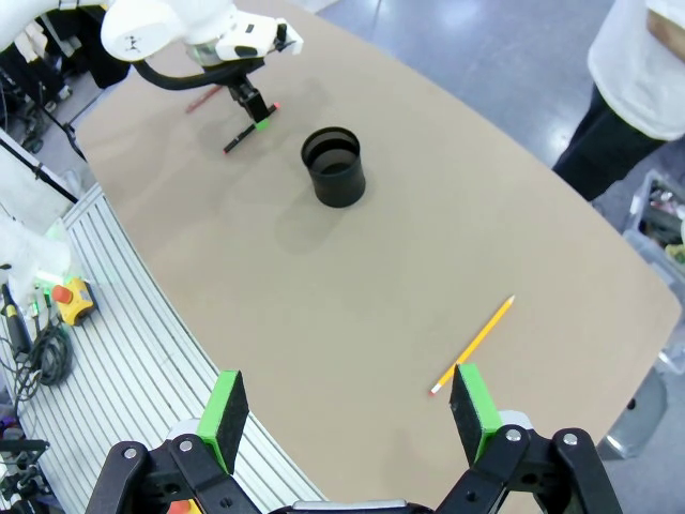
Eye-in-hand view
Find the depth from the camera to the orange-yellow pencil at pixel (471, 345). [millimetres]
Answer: 505 mm
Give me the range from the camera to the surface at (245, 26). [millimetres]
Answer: 446 mm
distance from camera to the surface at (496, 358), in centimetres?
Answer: 49.9 cm
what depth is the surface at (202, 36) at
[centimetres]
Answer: 42.1 cm
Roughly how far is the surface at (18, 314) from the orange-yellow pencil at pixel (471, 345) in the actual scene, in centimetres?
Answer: 106.6 cm
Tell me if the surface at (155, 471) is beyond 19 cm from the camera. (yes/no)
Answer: No
